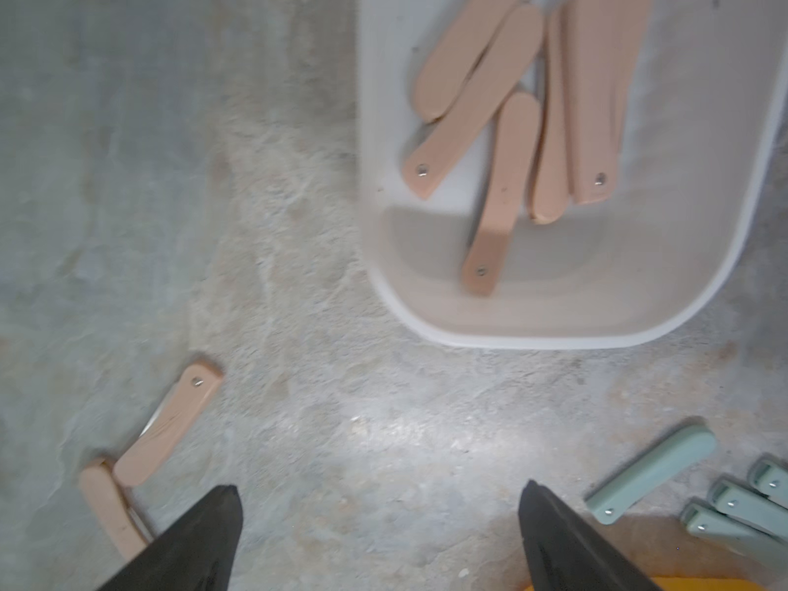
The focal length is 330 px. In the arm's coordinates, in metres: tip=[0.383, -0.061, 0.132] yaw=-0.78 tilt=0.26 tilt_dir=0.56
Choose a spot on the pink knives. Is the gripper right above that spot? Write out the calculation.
Pink knives: at (504, 189)
Going straight down, the gripper lands at: (370, 351)
Error right in the picture ≈ 0.073 m
Error up in the picture ≈ 0.091 m
Picture right, in the arm's axes = (cos(yaw), sin(yaw)) = (cos(-0.78), sin(-0.78)) = (0.711, -0.703)
Picture up, in the arm's axes = (-sin(yaw), cos(yaw)) = (0.703, 0.711)
Move = error right × picture right + error up × picture up = 0.073 × (0.711, -0.703) + 0.091 × (0.703, 0.711) = (0.116, 0.013) m
Target = tip + move = (0.383, -0.061) + (0.116, 0.013) = (0.499, -0.048) m
Distance to move = √(0.116² + 0.013²) = 0.117 m
Lined up (within 0.02 m)? 0.117 ≥ 0.02, so no
